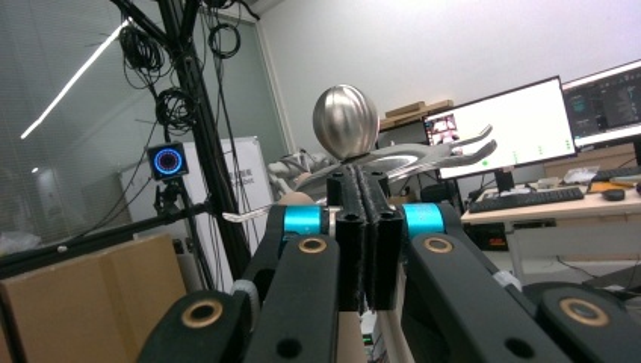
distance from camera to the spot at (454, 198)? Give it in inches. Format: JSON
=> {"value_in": 110.9}
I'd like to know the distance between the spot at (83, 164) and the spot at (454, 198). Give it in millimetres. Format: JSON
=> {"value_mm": 2921}
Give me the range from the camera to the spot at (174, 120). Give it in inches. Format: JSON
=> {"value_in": 52.6}
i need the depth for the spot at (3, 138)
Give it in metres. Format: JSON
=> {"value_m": 2.095}
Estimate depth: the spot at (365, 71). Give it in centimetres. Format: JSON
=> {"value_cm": 318.2}
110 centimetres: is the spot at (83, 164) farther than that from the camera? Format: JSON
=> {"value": true}
